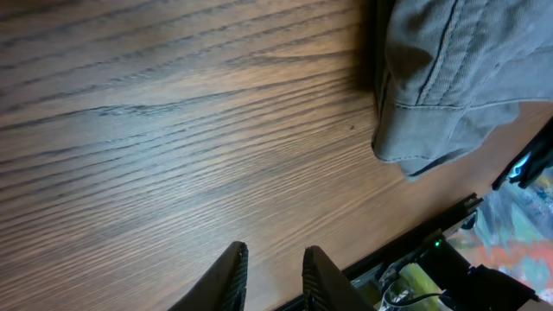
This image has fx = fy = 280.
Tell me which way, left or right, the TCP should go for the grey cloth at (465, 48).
right
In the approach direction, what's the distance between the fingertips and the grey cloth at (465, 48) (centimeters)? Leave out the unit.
5.4
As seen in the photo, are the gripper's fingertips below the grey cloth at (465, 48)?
yes
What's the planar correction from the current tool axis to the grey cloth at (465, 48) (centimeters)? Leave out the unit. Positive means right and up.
(7.9, 6.1)
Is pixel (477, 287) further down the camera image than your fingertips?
yes
